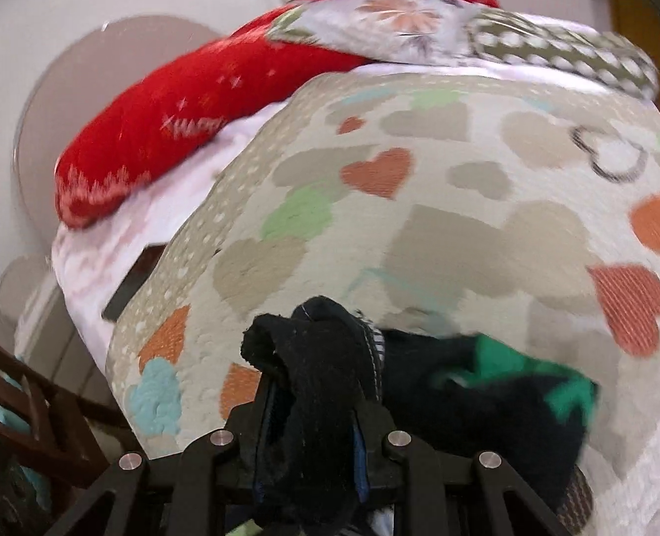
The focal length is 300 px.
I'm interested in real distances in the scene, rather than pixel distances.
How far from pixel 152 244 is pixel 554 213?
0.57 meters

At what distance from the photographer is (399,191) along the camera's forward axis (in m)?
0.31

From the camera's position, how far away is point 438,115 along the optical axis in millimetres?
360

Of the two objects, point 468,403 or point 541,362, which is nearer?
point 468,403

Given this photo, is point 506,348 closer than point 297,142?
Yes

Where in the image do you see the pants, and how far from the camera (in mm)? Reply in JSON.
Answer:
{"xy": [315, 355], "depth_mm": 102}

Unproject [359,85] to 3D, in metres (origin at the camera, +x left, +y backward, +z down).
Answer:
(-0.063, -0.503, -0.351)

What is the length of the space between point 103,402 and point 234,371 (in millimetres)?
1027

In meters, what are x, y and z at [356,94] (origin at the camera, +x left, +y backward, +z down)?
(-0.052, -0.477, -0.311)

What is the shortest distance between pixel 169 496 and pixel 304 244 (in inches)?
10.78

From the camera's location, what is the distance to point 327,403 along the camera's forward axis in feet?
0.29

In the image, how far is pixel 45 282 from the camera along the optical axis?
2.473ft

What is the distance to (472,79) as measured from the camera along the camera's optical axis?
1.336 ft

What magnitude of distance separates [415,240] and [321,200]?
12.9 cm

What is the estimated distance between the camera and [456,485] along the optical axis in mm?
59

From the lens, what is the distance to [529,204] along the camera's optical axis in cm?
23.9

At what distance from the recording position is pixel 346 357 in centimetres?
10.8

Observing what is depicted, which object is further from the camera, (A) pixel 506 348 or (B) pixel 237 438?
(A) pixel 506 348
